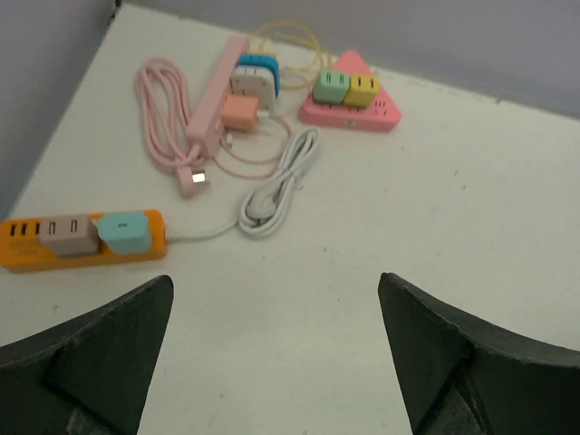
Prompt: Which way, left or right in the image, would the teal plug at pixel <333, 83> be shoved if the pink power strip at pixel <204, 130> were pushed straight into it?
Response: right

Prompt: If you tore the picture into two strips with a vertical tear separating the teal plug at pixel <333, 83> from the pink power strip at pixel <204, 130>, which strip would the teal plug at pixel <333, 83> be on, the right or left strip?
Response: right

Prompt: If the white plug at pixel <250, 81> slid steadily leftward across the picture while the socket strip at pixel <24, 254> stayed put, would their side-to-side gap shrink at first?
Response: yes

